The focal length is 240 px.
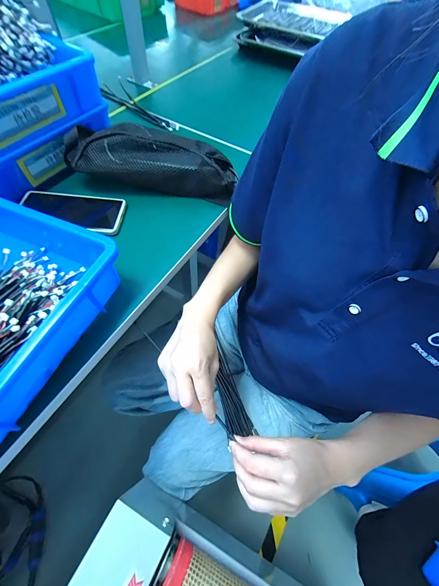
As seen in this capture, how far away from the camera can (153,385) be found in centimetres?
46.1

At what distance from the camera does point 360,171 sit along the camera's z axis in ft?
0.670

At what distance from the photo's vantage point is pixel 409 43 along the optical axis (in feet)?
0.564

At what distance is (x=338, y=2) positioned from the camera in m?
0.914

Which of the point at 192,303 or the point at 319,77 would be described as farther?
the point at 192,303

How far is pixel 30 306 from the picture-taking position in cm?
29.2

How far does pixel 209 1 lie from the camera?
987 millimetres

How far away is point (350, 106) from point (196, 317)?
254mm

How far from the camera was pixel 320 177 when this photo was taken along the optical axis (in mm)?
224

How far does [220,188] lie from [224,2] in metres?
1.176

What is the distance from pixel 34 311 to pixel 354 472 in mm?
415

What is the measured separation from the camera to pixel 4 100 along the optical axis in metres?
0.335

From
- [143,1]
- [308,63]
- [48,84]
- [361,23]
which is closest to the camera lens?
[361,23]

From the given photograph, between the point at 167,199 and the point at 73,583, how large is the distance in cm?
55.2

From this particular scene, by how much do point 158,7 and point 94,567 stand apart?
1568 millimetres

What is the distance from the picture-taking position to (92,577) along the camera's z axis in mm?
278

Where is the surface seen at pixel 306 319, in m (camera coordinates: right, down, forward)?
(0.105, 0.032, 0.290)

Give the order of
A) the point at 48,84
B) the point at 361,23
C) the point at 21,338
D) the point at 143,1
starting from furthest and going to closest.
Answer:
the point at 143,1, the point at 48,84, the point at 21,338, the point at 361,23

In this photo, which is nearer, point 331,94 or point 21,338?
point 331,94

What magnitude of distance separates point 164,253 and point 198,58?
0.912m

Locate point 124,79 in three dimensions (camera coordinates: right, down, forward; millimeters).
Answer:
(-255, -569, 654)

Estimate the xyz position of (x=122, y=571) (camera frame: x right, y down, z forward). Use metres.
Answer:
(-0.118, 0.340, 0.282)

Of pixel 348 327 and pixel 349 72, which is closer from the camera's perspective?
pixel 349 72
